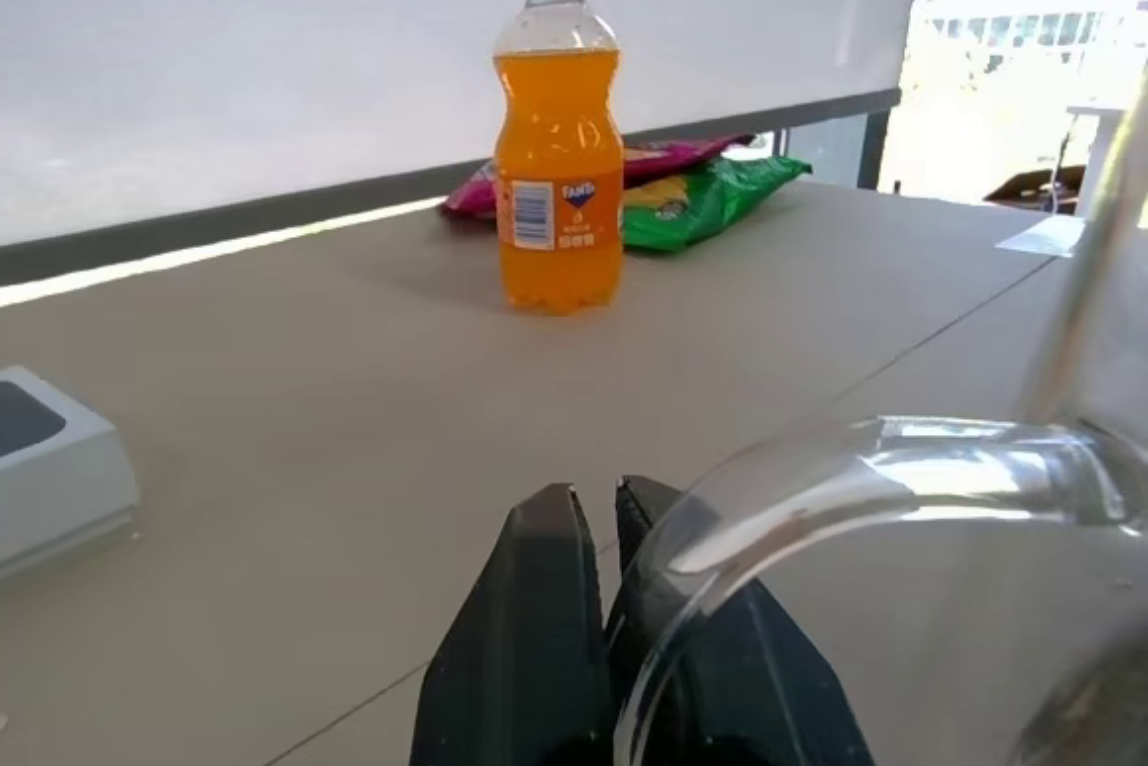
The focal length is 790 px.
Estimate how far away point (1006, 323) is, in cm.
37.0
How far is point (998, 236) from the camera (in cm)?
50.2
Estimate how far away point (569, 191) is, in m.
0.37
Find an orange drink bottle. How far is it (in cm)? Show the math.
Position in the image: (561, 149)
Edge pixels: (497, 141), (622, 141)
Size in the image = 622 − 497 = 125 px
Physical size ≈ 6.0 cm
Distance = focal length × physical size / size in the image = 790 × 6.0 / 125 = 37.9 cm
